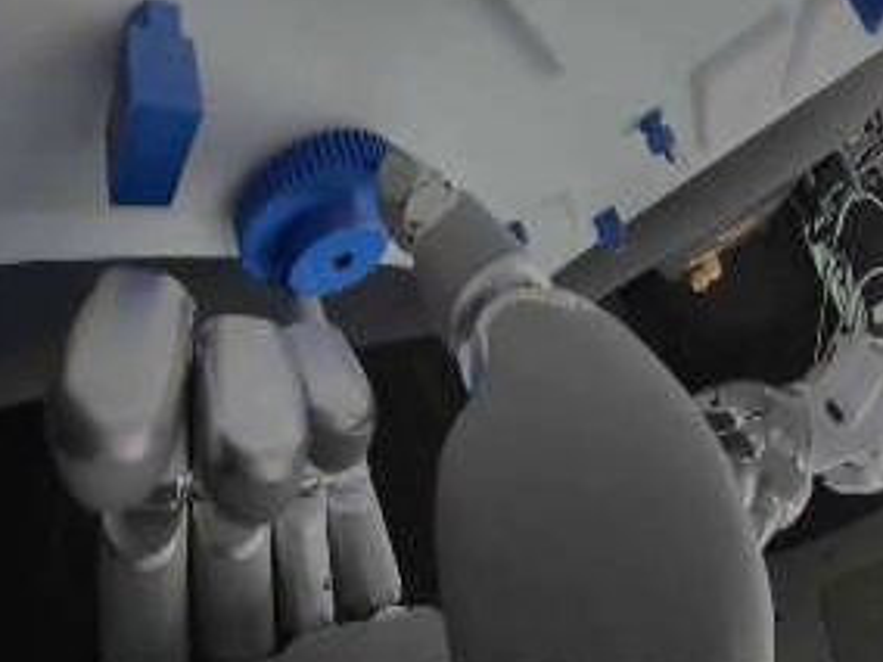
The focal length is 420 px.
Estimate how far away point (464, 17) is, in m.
0.090
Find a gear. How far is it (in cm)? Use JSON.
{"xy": [315, 216], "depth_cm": 11.5}
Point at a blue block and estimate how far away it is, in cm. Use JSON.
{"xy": [153, 101], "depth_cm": 5.1}
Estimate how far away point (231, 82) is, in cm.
8.2
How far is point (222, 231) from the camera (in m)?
0.128
